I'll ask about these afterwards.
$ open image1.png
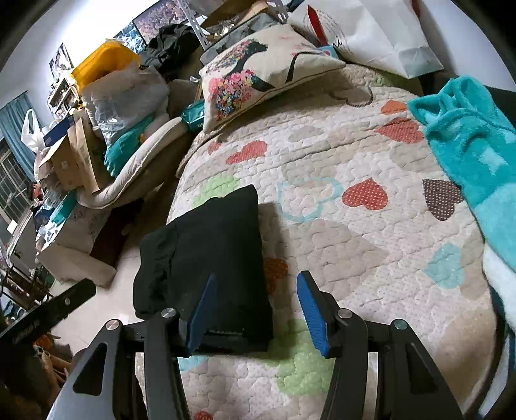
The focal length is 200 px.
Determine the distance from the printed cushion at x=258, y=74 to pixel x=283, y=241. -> About 38.1 cm
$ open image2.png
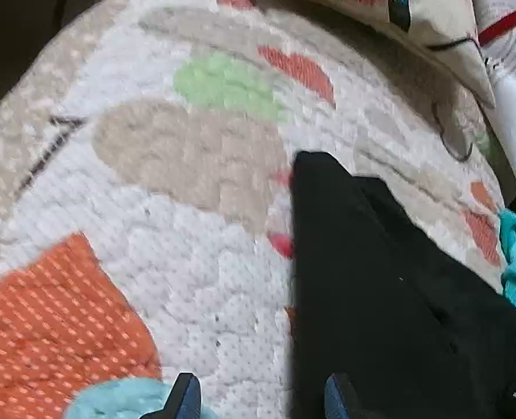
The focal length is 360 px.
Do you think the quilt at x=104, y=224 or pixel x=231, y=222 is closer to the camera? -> The quilt at x=104, y=224
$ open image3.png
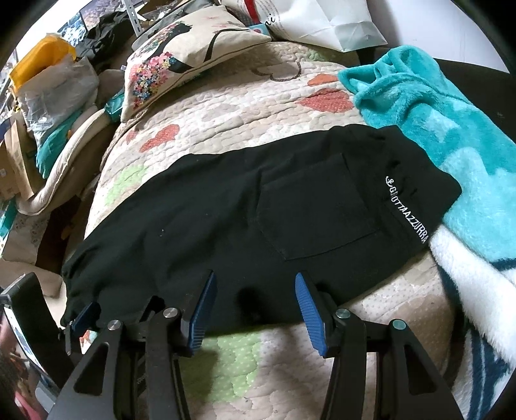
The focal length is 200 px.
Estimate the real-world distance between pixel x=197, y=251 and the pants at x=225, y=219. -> About 3.9 cm
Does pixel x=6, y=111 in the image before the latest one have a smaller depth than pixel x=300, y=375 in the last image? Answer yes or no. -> No
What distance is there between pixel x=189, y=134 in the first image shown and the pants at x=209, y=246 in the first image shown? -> About 49.6 cm
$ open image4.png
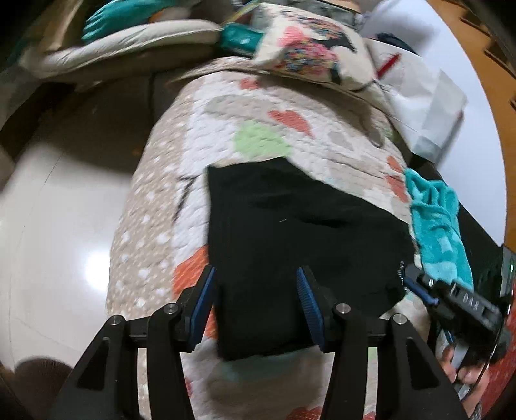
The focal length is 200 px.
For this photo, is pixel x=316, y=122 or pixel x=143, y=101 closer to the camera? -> Pixel x=316, y=122
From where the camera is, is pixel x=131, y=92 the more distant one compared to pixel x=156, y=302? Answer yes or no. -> Yes
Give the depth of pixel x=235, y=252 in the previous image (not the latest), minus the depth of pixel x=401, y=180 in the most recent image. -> -26.5 cm
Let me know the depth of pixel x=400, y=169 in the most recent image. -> About 48.1 cm
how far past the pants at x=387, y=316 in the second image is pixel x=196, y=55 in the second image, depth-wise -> About 8.6 cm
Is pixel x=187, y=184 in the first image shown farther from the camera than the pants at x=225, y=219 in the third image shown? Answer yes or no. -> Yes
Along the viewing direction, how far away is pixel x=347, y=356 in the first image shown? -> About 5.1 cm
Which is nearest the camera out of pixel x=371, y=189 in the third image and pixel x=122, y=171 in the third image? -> Pixel x=371, y=189 in the third image
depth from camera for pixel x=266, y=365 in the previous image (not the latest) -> About 12.2 cm
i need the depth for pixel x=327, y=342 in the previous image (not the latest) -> About 6.2 cm
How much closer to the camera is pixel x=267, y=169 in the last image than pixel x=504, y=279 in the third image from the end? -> 15.8 cm
